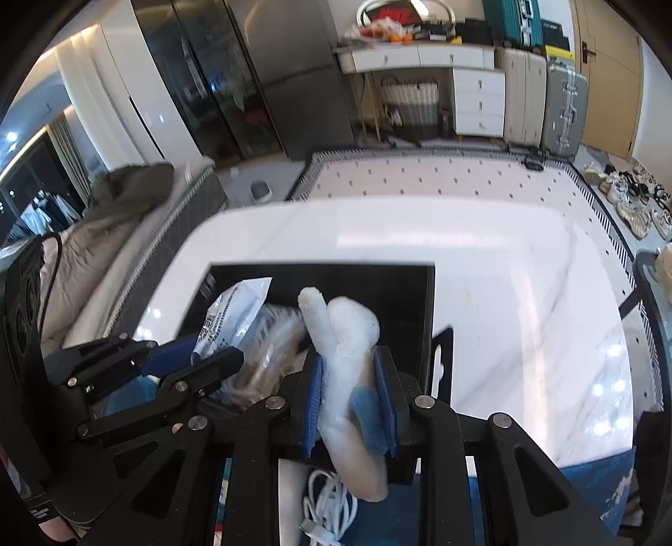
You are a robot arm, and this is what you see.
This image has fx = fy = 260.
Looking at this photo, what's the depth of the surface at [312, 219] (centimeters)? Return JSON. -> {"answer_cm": 28.9}
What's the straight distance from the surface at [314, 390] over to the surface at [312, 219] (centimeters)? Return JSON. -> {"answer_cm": 23.6}
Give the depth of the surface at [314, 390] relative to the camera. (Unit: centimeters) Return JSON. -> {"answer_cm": 8.7}
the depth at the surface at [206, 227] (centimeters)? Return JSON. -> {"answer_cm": 34.7}
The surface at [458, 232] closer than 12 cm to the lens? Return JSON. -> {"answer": false}
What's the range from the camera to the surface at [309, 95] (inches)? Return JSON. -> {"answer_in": 47.3}
